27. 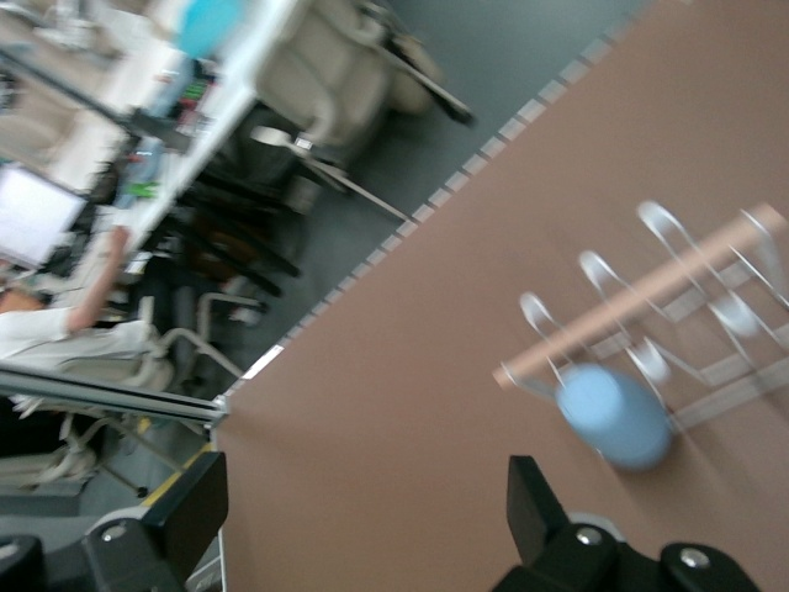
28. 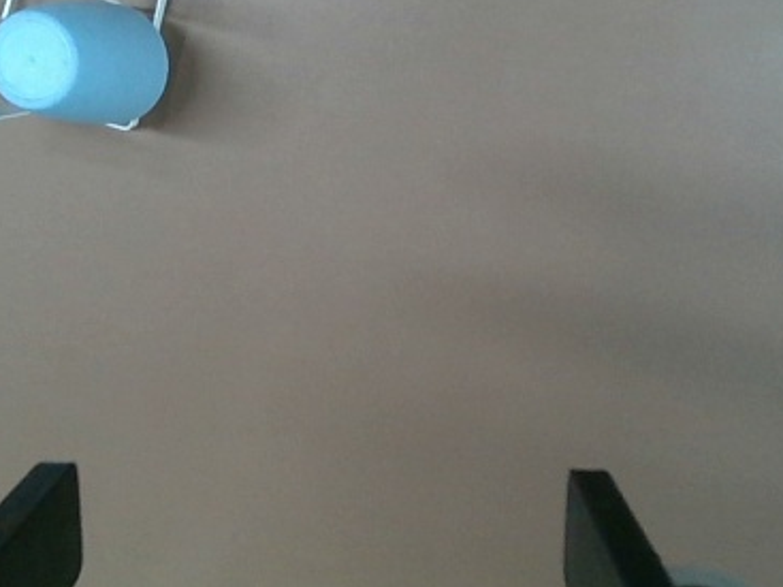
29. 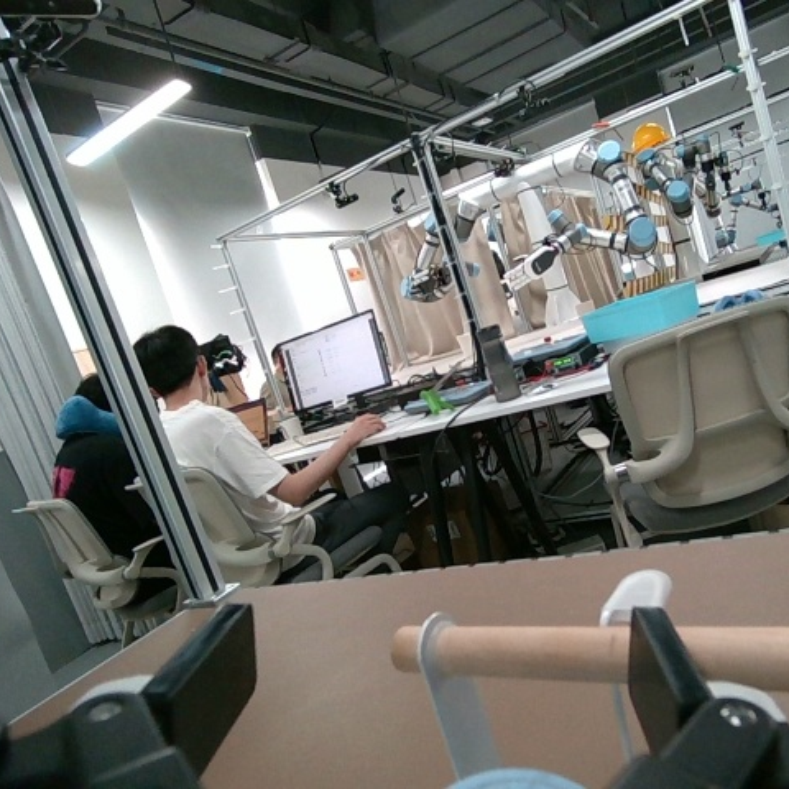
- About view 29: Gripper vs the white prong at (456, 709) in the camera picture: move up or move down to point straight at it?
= down
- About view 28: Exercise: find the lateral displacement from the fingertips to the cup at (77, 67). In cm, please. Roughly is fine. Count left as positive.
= +15
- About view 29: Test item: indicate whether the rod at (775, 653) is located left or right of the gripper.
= right
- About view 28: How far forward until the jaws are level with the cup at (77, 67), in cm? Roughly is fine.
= 29
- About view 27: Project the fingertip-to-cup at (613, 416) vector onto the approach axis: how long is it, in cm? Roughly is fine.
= 22
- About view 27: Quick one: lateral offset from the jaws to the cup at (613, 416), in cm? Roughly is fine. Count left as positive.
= -18
